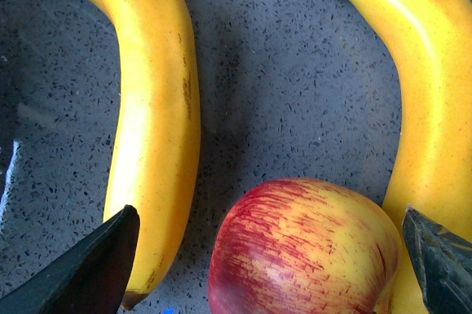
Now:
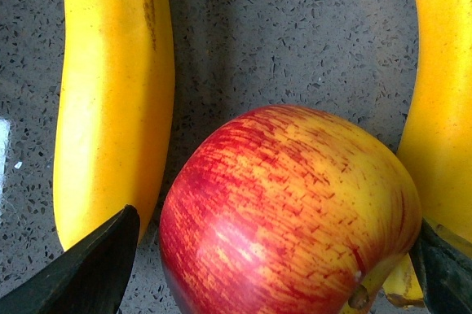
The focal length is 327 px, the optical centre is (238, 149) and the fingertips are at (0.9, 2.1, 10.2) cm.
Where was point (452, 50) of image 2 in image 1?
[425, 124]
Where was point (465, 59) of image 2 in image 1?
[435, 133]
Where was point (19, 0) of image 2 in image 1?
[76, 66]
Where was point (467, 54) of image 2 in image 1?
[436, 129]
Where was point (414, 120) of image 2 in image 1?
[396, 178]
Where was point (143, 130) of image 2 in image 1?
[177, 182]
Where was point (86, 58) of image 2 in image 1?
[137, 125]
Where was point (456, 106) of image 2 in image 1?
[428, 170]
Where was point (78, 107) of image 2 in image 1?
[128, 163]
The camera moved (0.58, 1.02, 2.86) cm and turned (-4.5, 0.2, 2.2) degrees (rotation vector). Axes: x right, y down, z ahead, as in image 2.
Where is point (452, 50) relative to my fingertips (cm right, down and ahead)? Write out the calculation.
Same point in image 1: (425, 124)
Lens distortion: small
Without the rotation = (425, 124) rotated by (4.5, -0.2, -2.2) degrees = (424, 91)
Shift in y = 91 - 50 = 41 px
Pixels from centre = 91 - 149 = -58 px
Depth = (focal length · move down - pixels from centre · move ahead) / shift = (327 · 1.02 - (-58) · 2.86) / 41 = (333.54 - (-165.88)) / 41 = 499.42 / 41 = 12.2 cm
Right of the camera ≈ 8.1 cm
Down from the camera ≈ -3.8 cm
Offset = (right, down, depth) - fingertips = (8.1, -3.8, 12.2) - (0.9, 2.1, 10.2) = (7.2, -5.9, 2.0) cm
Would the fingertips close on that exact spot? no
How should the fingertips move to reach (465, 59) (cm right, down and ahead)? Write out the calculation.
Same point in image 1: (435, 133)
Lens distortion: small
Without the rotation = (435, 133) rotated by (4.5, -0.2, -2.2) degrees = (434, 100)
Shift in y = 100 - 59 = 41 px
Pixels from centre = 100 - 149 = -49 px
Depth = (focal length · move down - pixels from centre · move ahead) / shift = (327 · 1.02 - (-49) · 2.86) / 41 = (333.54 - (-140.14)) / 41 = 473.68 / 41 = 11.6 cm
Right of the camera = (x - centre x) · depth / focal length = (465 - 238) · 11.6 / 327 = 8.1 cm
Down from the camera = (y - centre y) · depth / focal length = (59 - 149) · 11.6 / 327 = -3.2 cm
Offset = (right, down, depth) - fingertips = (8.1, -3.2, 11.6) - (0.9, 2.1, 10.2) = (7.2, -5.3, 1.4) cm
Would the fingertips close on that exact spot? no
